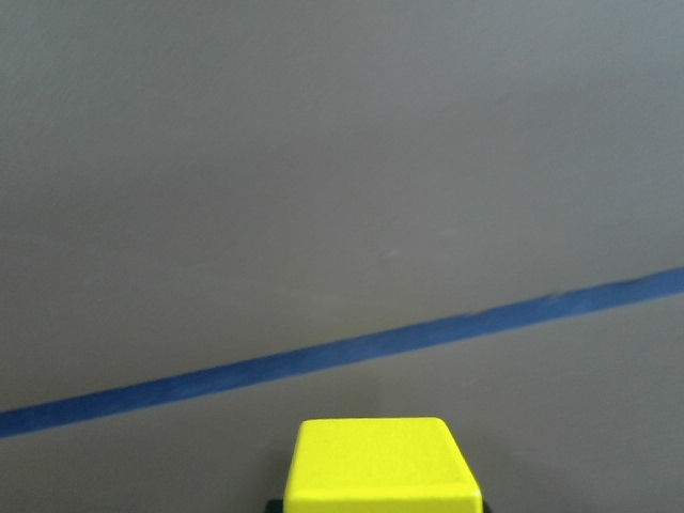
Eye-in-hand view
Comparing how far the spot at column 432, row 491 and the spot at column 622, row 124 are from the camera, the nearer is the spot at column 432, row 491.
From the viewpoint of this photo, the spot at column 559, row 19 is 188 millimetres away.
By my estimate, the spot at column 655, row 422 is 196 millimetres from the camera.
Along the camera's viewing axis, the spot at column 351, row 24 is 186 millimetres out.
The estimated distance from the spot at column 655, row 422 to the spot at column 559, row 19 is 161 millimetres.
Measured from the camera, the spot at column 447, row 315 is 192 millimetres away.
